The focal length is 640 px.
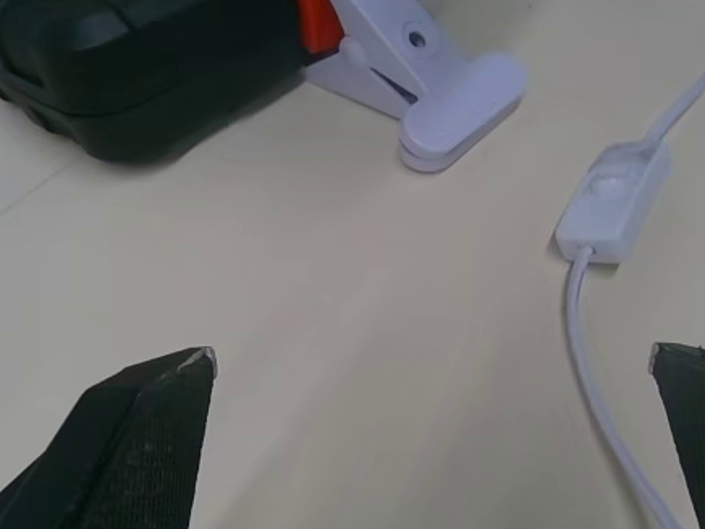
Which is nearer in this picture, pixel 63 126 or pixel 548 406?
pixel 548 406

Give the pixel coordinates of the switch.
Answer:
(613, 201)

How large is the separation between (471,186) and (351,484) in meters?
0.13

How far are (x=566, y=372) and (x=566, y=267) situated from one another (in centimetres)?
4.5

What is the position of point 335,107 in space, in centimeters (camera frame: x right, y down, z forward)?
(-0.8, -7.4, 30.8)

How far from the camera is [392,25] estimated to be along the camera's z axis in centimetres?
27.2

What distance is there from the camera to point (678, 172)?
25.0cm

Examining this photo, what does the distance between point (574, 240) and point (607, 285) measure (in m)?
0.02

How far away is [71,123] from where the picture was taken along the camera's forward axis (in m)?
0.27

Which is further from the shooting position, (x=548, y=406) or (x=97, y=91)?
(x=97, y=91)

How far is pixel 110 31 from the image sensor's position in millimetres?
248

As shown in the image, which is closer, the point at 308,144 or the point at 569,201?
the point at 569,201

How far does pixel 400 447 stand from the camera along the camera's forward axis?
189 millimetres

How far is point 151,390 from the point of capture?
7.7cm

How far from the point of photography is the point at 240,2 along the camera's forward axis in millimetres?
270

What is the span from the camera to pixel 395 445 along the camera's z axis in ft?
0.62

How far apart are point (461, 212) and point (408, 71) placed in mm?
65

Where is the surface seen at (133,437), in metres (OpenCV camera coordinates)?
(-0.024, 0.019, 0.071)
